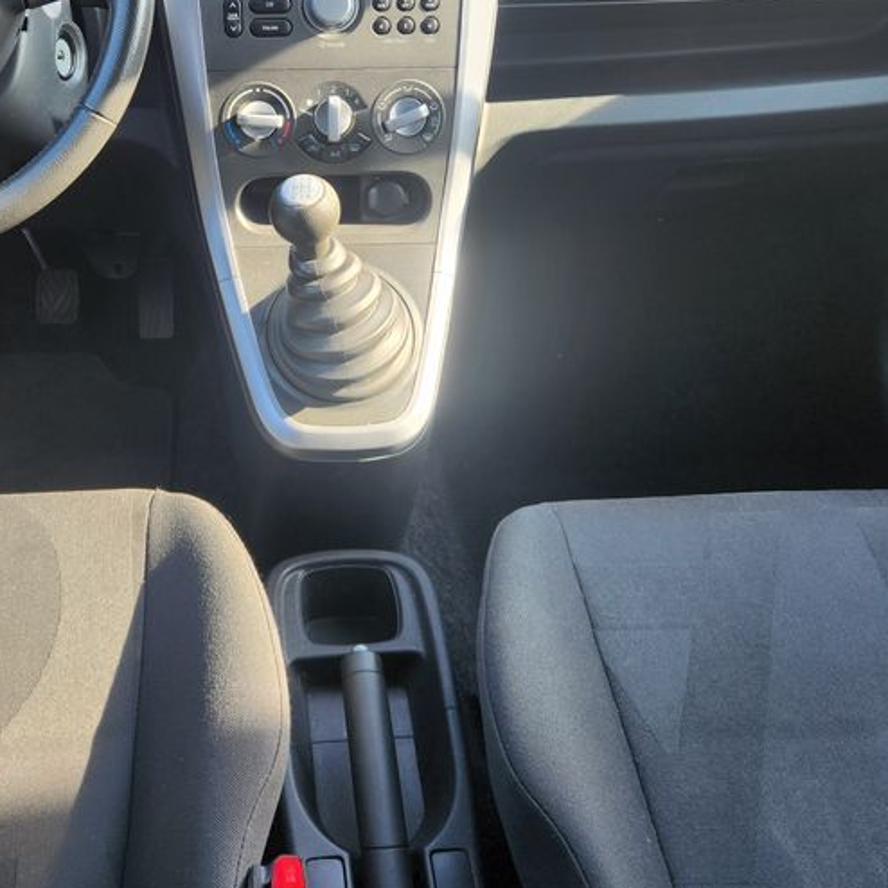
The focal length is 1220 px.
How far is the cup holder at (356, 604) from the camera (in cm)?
95.2
